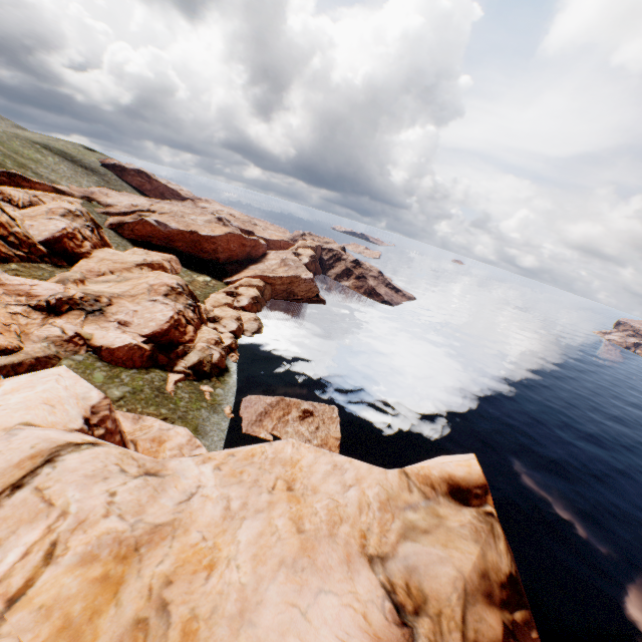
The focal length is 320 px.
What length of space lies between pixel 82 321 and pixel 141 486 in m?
39.3

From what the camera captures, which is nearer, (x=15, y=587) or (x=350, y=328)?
(x=15, y=587)

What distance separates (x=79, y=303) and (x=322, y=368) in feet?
120

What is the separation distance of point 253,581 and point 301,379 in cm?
4472

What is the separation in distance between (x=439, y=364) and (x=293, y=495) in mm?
69866

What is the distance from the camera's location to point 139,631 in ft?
18.7

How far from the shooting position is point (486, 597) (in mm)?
9750

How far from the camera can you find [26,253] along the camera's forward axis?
44.6 meters

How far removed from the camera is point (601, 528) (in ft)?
134

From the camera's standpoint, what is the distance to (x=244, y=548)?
8.27 meters

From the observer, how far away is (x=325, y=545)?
8867 millimetres

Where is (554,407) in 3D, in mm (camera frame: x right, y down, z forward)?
(50996, 18973, 70188)

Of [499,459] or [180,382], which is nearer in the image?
[180,382]

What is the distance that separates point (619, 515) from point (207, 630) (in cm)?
6111

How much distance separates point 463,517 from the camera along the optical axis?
11594 millimetres

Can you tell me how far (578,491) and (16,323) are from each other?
74347 mm

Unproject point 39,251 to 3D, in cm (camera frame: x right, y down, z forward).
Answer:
(-4062, -1007, 4634)

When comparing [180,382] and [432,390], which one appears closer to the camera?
[180,382]

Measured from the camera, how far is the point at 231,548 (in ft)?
26.7

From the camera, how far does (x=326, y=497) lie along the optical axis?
10359mm

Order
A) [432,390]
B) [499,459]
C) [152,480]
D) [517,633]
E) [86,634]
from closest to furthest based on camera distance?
[86,634]
[152,480]
[517,633]
[499,459]
[432,390]

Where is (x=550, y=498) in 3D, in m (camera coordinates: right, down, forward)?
(30.82, 23.80, 43.16)

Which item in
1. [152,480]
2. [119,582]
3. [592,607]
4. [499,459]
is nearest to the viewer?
[119,582]
